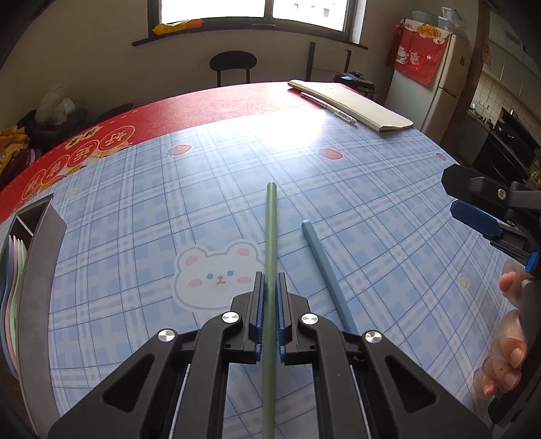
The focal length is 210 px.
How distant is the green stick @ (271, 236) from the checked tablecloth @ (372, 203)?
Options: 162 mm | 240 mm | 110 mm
110 mm
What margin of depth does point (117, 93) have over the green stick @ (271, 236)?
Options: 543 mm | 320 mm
543 mm
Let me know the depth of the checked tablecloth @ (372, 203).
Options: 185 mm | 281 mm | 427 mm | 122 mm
185 mm
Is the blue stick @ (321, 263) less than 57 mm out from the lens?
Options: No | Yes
No
